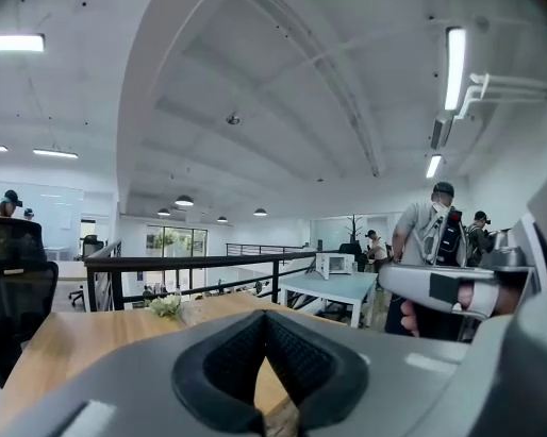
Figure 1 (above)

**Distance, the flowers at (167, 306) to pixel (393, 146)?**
5.13 metres.

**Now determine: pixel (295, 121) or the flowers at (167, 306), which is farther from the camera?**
Pixel (295, 121).

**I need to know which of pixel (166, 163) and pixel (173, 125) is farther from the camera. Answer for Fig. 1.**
Pixel (166, 163).

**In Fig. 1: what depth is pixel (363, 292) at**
1.20 metres.

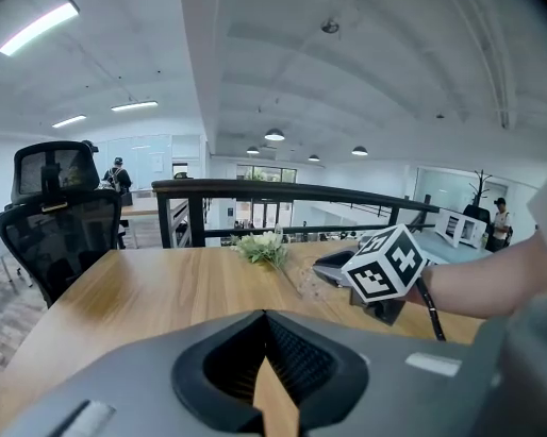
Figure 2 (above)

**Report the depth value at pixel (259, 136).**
5.97 metres.

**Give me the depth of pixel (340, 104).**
3.99 metres.

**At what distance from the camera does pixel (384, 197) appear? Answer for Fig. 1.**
4.83 metres.

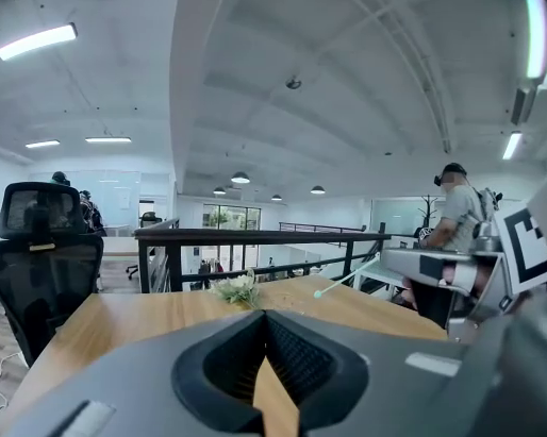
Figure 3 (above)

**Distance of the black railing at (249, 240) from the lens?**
0.89 metres.

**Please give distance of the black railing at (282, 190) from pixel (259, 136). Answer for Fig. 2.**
6.07 metres.

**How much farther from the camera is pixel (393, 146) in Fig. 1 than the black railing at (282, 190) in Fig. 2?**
2.67 metres.

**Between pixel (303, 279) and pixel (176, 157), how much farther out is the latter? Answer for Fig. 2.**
3.92 metres.

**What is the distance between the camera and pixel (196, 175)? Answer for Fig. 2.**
4.71 metres.

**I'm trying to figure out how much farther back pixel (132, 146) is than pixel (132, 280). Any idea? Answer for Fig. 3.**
1.20 metres.

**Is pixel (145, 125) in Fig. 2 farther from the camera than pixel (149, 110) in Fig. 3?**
Yes.

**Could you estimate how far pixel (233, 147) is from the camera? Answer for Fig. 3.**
4.81 metres.

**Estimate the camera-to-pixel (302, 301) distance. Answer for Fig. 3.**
0.65 metres.

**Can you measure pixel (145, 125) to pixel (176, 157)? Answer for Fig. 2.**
1.32 metres.

